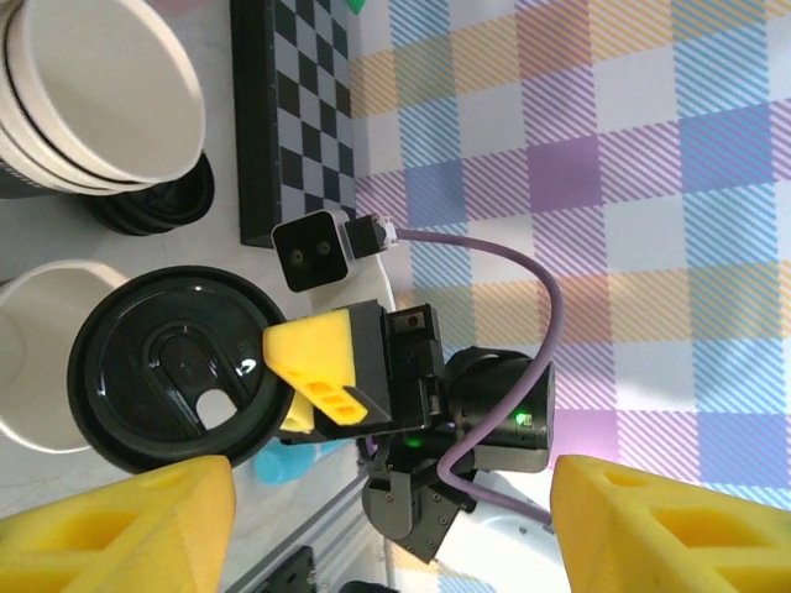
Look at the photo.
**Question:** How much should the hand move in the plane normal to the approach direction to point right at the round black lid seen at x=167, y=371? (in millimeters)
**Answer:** left 88mm / down 37mm

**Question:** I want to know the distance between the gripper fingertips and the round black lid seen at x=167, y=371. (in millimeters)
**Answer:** roughly 132mm

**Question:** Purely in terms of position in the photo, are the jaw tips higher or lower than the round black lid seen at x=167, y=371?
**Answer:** lower

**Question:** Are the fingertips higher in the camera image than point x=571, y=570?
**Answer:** yes

